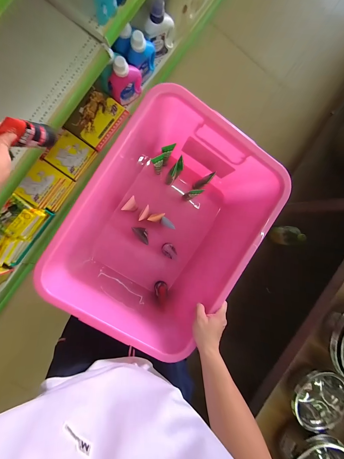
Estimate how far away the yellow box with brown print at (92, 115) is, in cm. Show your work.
Edge pixels: (112, 98), (81, 140)
Actual span ~ 24.3 cm
Span in the image = sqrt((112 - 81)**2 + (140 - 98)**2) = 52 px
Focal length ~ 200 px
Depth = focal length * actual span / span in the image = 200 * 24.3 / 52 = 93.5 cm
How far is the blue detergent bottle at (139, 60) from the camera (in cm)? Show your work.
Edge pixels: (135, 29), (143, 83)
Actual span ~ 23.4 cm
Span in the image = sqrt((143 - 135)**2 + (83 - 29)**2) = 55 px
Depth = focal length * actual span / span in the image = 200 * 23.4 / 55 = 85.1 cm
